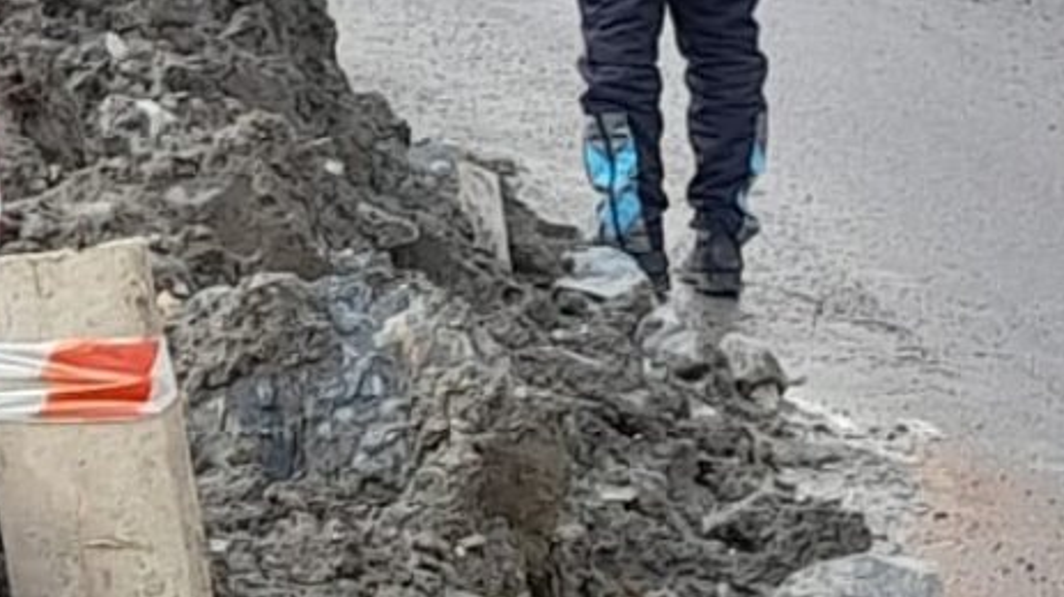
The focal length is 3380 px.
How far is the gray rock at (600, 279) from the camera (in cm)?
728.1
